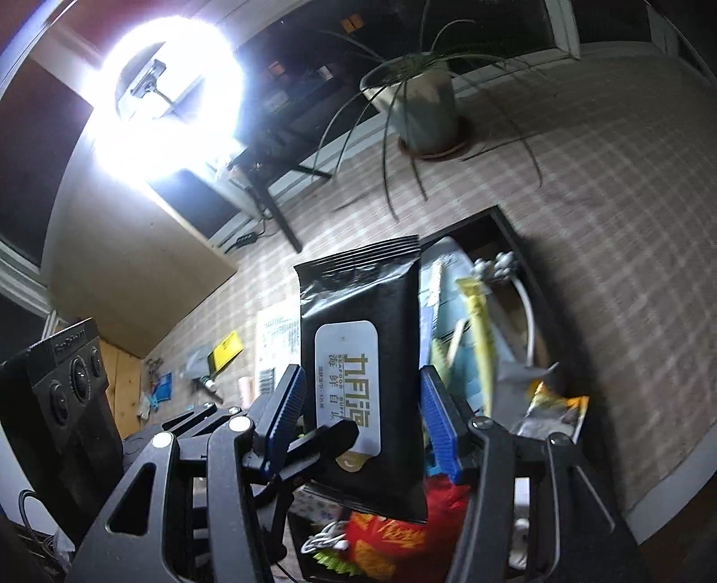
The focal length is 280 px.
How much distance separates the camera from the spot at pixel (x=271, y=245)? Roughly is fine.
Roughly 0.50 m

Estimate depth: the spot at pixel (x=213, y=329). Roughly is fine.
Roughly 0.51 m

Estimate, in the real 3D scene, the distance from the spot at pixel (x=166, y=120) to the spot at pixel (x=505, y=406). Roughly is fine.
Roughly 0.60 m

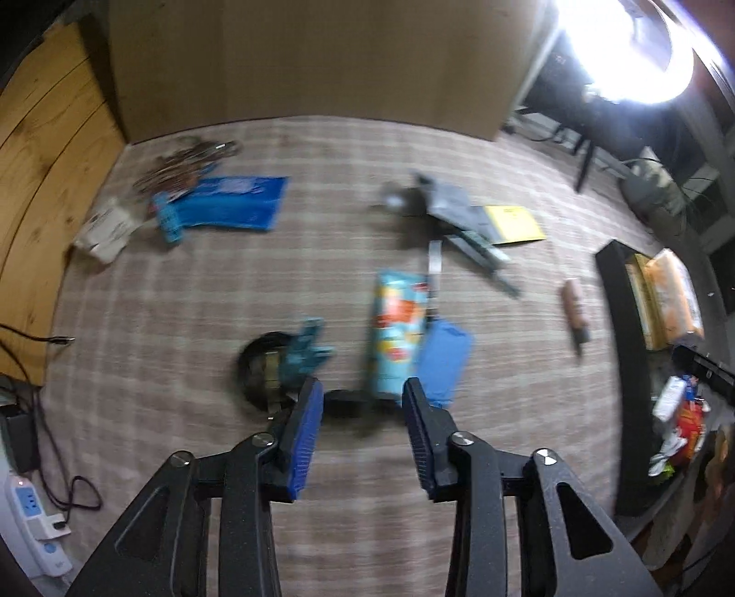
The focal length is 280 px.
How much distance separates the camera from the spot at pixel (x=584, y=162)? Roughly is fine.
Roughly 0.31 m

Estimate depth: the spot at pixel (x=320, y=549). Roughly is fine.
Roughly 0.14 m

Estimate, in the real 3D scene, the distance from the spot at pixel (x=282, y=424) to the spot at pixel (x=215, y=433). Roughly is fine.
Roughly 0.12 m

